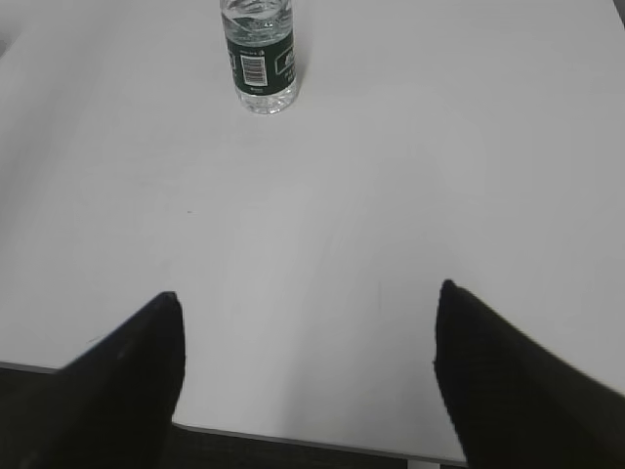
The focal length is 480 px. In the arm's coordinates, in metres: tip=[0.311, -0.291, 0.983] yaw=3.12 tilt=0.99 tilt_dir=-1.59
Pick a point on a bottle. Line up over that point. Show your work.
Bottle: pixel (260, 57)
Going straight down, the gripper lands at: (309, 442)
Error right in the picture ≈ -0.037 m
Error up in the picture ≈ 0.297 m
Picture right, in the arm's axes = (cos(yaw), sin(yaw)) = (cos(3.12), sin(3.12)) = (-1.000, 0.022)
Picture up, in the arm's axes = (-sin(yaw), cos(yaw)) = (-0.022, -1.000)
Move = error right * picture right + error up * picture up = -0.037 * (-1.000, 0.022) + 0.297 * (-0.022, -1.000) = (0.030, -0.298) m
New position = tip + move = (0.311, -0.291) + (0.030, -0.298) = (0.341, -0.589) m
Distance to move = sqrt(0.030^2 + (-0.298)^2) = 0.300 m
Already lined up (within 0.02 m)? 0.300 >= 0.02, so no
